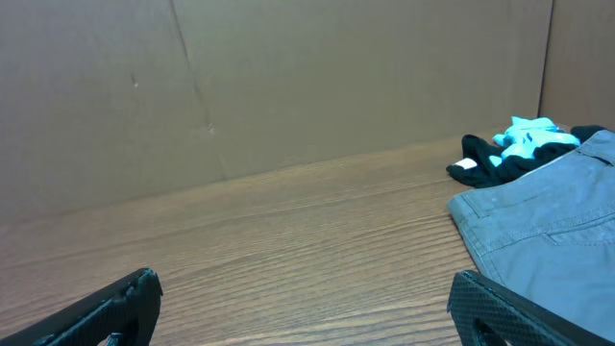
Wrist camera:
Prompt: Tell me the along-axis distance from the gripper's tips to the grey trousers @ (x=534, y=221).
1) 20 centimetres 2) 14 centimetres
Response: 1)

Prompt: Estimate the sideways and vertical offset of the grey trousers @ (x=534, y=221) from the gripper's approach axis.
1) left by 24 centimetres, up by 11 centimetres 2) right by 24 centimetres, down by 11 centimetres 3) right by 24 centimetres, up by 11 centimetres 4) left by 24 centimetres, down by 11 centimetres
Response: 2)

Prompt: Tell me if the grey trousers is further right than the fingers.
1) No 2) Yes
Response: 2)

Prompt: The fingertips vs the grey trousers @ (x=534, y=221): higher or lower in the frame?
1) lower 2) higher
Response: 1)

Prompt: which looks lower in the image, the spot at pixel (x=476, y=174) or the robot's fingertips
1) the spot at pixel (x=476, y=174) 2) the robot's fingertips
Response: 2)

